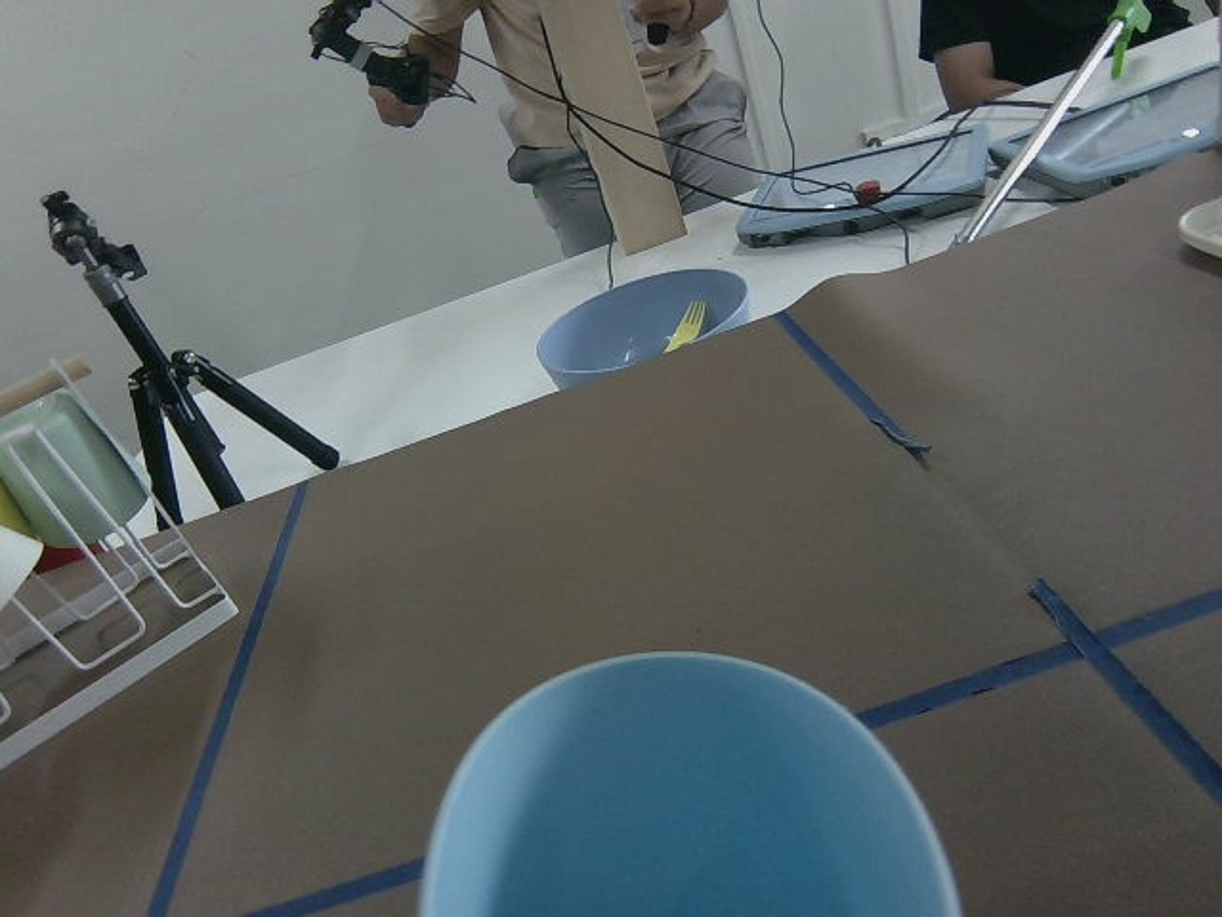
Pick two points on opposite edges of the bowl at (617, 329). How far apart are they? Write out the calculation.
Real size: about 19.6 cm
Edges: (539, 355), (745, 284)
Size in the image = sqrt((745 - 539)^2 + (355 - 284)^2) = 218 px
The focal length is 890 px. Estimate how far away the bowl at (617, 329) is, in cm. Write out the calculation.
Depth = focal length * real size / size in the image = 890 * 19.6 / 218 = 80.0 cm
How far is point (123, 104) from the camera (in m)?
2.172
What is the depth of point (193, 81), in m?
2.177
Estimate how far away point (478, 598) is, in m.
0.500
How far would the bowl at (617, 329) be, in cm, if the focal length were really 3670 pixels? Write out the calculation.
Depth = focal length * real size / size in the image = 3670 * 19.6 / 218 = 330.0 cm
